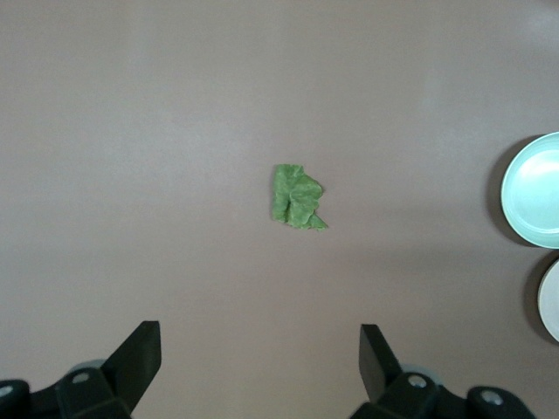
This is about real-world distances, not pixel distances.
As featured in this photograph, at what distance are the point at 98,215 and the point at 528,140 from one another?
31.00 inches

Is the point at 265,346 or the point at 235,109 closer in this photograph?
the point at 235,109

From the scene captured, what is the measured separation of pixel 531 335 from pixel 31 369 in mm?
967

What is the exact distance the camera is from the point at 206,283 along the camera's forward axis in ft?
2.090

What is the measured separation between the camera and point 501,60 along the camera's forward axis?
57.2 centimetres

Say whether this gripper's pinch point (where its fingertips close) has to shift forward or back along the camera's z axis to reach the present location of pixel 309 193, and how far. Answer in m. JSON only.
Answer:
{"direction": "forward", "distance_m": 0.431}

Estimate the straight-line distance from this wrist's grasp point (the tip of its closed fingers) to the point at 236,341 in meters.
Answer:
0.522

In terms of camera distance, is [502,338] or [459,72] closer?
[459,72]

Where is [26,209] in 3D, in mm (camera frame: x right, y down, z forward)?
(-487, -6, 639)

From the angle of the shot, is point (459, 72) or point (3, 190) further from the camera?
point (3, 190)

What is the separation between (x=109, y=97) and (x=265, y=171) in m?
0.315

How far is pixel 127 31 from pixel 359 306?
0.651 m

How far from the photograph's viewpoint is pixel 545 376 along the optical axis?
62.5 centimetres

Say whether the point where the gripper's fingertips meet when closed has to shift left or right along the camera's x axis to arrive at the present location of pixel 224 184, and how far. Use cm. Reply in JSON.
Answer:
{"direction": "left", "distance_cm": 9.5}

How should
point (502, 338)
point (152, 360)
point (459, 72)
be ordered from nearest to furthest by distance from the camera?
1. point (152, 360)
2. point (459, 72)
3. point (502, 338)

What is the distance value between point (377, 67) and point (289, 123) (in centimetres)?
17.9

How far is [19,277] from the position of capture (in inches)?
25.77

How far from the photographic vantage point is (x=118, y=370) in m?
0.117

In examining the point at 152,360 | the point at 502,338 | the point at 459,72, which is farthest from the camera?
the point at 502,338

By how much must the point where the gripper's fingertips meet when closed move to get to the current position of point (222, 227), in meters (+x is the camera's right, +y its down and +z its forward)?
(-0.100, -0.036, 0.460)

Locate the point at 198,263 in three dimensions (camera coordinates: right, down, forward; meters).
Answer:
(-0.156, 0.094, 0.634)

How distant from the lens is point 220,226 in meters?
0.625

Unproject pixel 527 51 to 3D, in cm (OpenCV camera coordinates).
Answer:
(41.6, -27.5, 56.8)

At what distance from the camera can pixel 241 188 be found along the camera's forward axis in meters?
0.616

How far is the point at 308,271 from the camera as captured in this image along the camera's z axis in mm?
625

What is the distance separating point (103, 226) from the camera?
635 mm

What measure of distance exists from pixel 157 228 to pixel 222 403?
36.7cm
